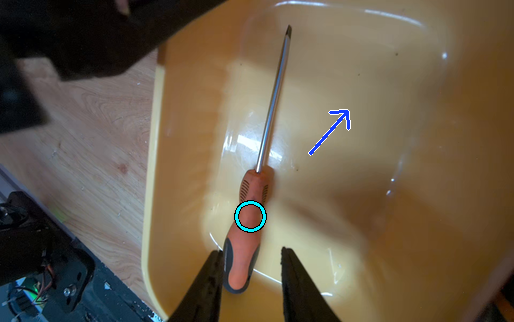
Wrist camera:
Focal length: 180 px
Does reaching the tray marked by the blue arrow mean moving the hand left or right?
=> Right, I think.
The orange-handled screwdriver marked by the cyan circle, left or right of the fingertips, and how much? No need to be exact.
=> 3 mm to the left, approximately.
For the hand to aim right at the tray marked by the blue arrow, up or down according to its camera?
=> Direction: up.
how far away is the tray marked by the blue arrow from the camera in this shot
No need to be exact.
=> It's 126 mm away.
